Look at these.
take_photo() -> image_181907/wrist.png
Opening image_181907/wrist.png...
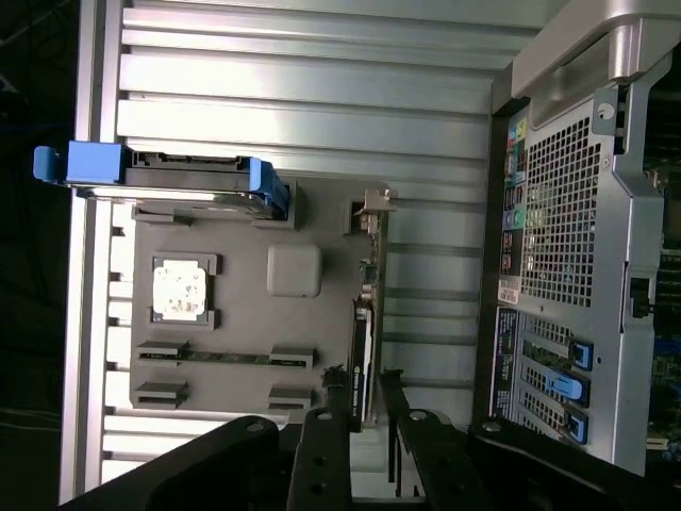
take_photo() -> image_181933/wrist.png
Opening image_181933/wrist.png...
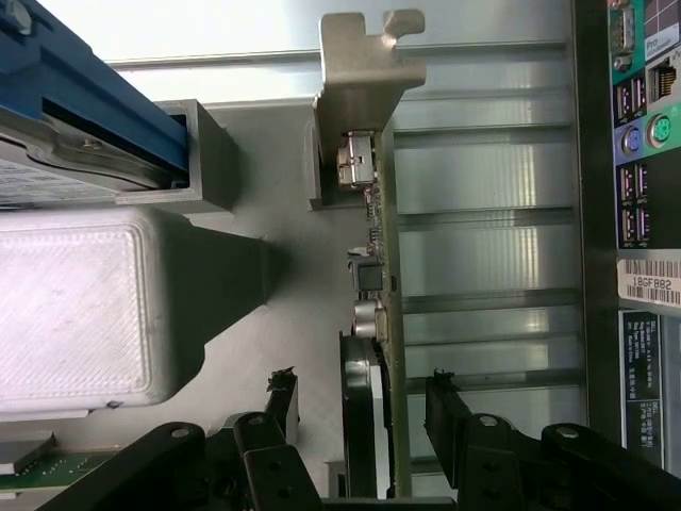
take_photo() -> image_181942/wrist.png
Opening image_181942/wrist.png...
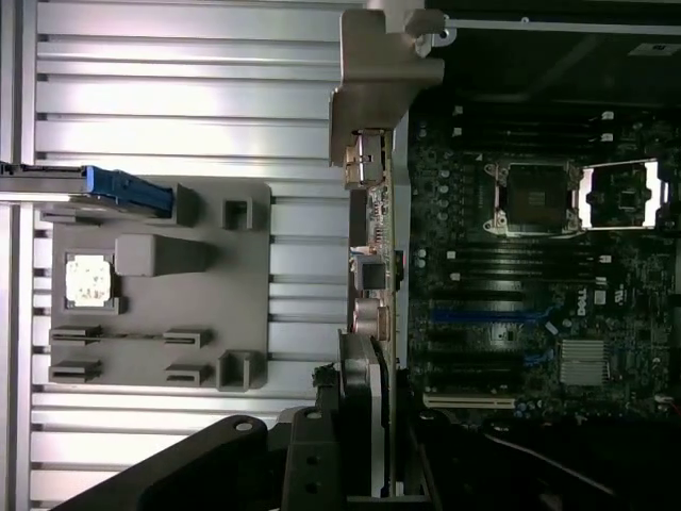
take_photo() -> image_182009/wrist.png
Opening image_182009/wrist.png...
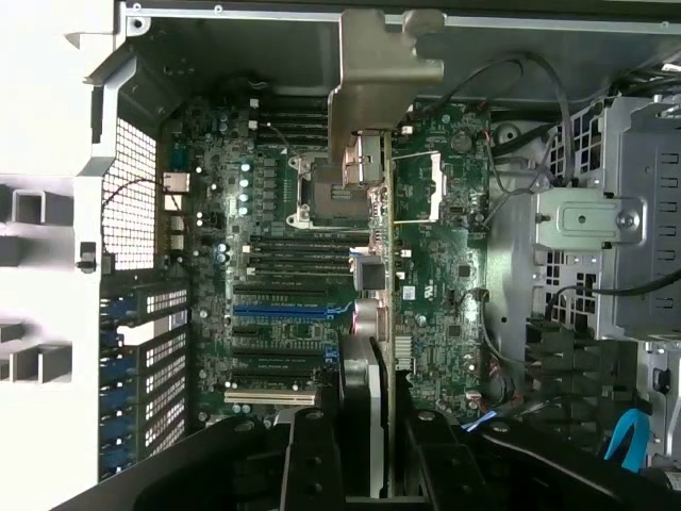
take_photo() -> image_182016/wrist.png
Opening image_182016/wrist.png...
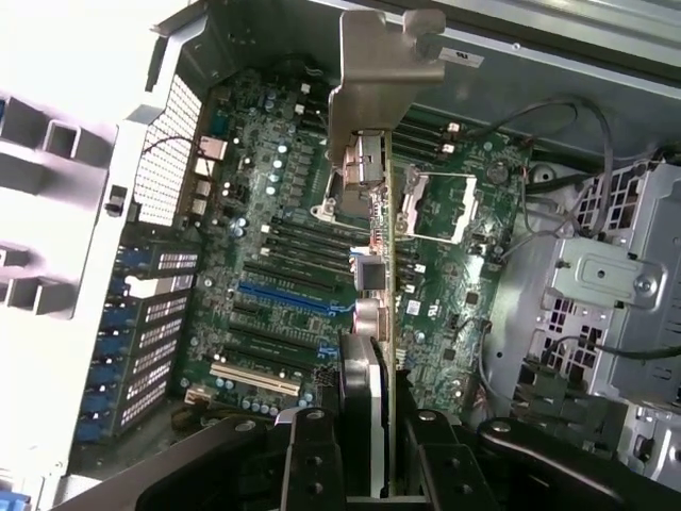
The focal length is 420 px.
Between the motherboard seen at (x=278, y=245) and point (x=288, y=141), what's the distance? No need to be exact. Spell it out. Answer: ten centimetres
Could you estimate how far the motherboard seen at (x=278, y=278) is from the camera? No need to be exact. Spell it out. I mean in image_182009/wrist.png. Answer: forty centimetres
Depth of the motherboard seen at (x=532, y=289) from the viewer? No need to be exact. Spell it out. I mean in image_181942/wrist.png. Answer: forty-one centimetres
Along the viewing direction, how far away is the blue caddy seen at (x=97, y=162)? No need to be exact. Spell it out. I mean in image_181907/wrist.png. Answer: twenty-one centimetres
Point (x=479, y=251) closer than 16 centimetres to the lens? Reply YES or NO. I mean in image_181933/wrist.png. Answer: NO
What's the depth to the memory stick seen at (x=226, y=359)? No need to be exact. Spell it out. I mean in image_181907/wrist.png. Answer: thirty-five centimetres
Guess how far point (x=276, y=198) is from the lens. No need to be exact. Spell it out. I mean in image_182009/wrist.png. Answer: forty centimetres
